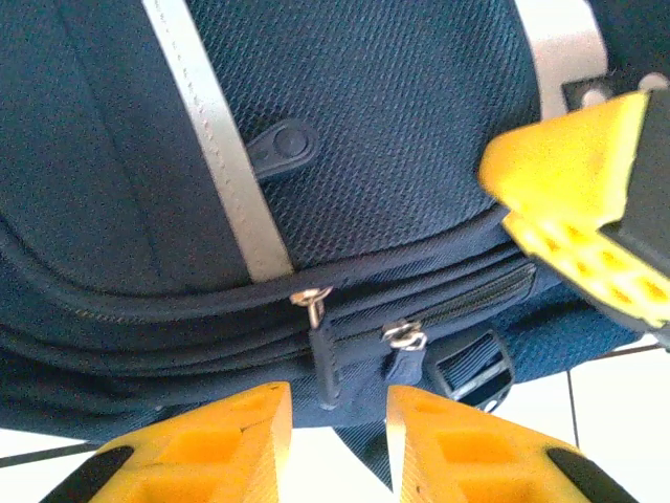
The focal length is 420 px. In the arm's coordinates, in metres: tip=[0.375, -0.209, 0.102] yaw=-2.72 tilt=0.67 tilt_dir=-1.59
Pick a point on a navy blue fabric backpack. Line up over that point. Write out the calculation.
Navy blue fabric backpack: pixel (182, 271)
Where the gripper would land: (301, 380)
Offset right in the picture ≈ -0.035 m
Offset up in the picture ≈ 0.031 m
Picture right, in the arm's axes = (cos(yaw), sin(yaw)) = (cos(-2.72), sin(-2.72)) = (-0.912, -0.409)
Picture up, in the arm's axes = (-sin(yaw), cos(yaw)) = (0.409, -0.912)
Move = offset right · picture right + offset up · picture up = -0.035 · (-0.912, -0.409) + 0.031 · (0.409, -0.912) = (0.045, -0.014) m
Target = tip + move = (0.375, -0.209) + (0.045, -0.014) = (0.420, -0.223) m
Length of the move = √(0.045² + (-0.014)²) = 0.047 m
Lined up before moving (within 0.02 m)? 0.047 ≥ 0.02, so no
